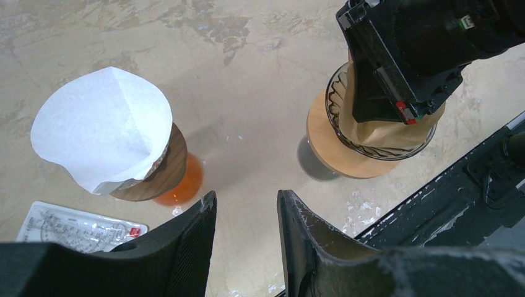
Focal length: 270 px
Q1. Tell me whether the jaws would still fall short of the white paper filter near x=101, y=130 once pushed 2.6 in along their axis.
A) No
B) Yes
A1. B

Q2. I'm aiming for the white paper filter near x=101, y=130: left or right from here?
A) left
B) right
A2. A

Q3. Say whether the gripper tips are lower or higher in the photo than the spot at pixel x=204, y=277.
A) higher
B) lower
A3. A

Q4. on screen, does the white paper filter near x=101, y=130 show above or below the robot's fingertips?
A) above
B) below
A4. A

